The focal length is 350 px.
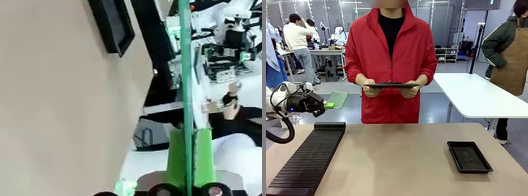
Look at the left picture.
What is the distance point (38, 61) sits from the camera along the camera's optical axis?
49.7 cm

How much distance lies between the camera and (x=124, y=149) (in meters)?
0.73

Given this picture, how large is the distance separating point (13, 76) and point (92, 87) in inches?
8.86

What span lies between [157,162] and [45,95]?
0.56 meters

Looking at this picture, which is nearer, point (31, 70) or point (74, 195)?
point (31, 70)

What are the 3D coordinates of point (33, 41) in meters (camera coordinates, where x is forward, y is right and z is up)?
(0.493, -0.143, 0.079)

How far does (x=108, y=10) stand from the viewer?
30.37 inches

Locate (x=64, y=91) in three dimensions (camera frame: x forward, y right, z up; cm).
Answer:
(55.2, -10.6, 0.9)

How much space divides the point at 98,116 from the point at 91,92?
49 millimetres

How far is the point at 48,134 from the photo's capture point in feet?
1.60

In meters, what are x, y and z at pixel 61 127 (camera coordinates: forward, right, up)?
(0.526, -0.106, -0.045)

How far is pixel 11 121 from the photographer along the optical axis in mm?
418

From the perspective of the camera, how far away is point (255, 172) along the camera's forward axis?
0.87m

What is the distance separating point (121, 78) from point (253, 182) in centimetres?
43.8

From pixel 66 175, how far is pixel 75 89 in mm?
151

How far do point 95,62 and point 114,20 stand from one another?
0.16m

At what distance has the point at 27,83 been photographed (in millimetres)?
465

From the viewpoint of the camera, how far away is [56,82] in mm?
534

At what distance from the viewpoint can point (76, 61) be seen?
0.61 m
